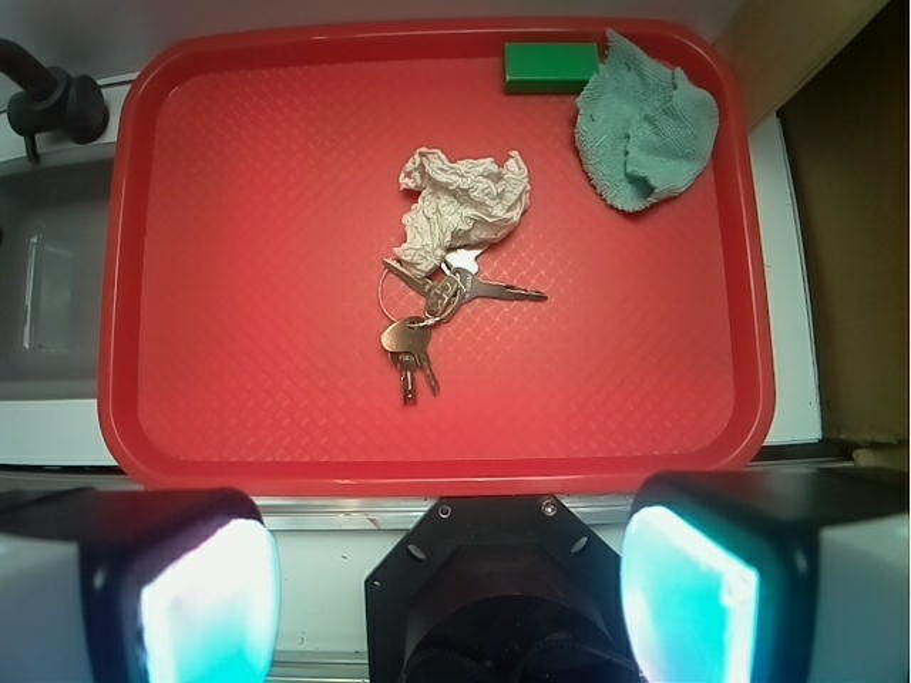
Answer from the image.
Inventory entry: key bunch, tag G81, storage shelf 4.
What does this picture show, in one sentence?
A red tray holds a bunch of keys, a crumpled piece of pale paper, a green block and a teal cloth, with a sink and faucet to its left.

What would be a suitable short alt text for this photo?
Keys and a few household items on a red tray, seen from above.

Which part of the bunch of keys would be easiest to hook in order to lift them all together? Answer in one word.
Ring

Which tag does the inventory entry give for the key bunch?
The key bunch has tag G81.

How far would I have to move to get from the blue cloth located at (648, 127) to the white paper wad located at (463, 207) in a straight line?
~134 millimeters

